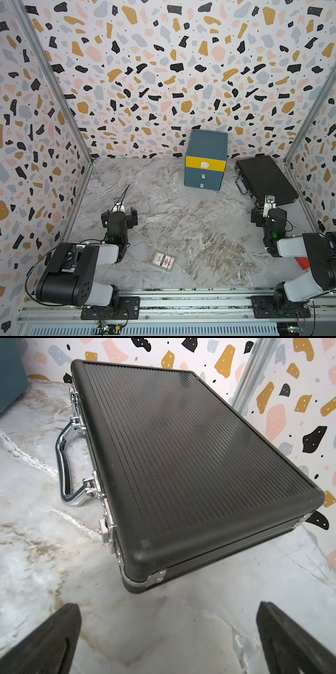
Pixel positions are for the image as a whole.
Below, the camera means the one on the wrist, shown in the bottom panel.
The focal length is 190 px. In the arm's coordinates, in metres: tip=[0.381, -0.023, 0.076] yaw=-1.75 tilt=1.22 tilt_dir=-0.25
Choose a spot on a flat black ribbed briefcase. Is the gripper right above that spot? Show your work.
Flat black ribbed briefcase: pixel (184, 454)
Where the gripper would land: (155, 637)
Gap right in the picture ≈ 0.011 m
Gap up in the picture ≈ 0.126 m
Picture right, in the arm's axes = (cos(yaw), sin(yaw)) = (cos(-1.75), sin(-1.75)) = (-0.178, -0.984)
Picture up, in the arm's axes = (-sin(yaw), cos(yaw)) = (0.984, -0.178)
Move = gap right · picture right + gap up · picture up = 0.011 · (-0.178, -0.984) + 0.126 · (0.984, -0.178) = (0.122, -0.033) m
Target = tip + move = (0.381, -0.023) + (0.122, -0.033) = (0.503, -0.056) m
Length of the move = √(0.122² + (-0.033)²) = 0.126 m
Lined up (within 0.02 m)? 0.126 ≥ 0.02, so no
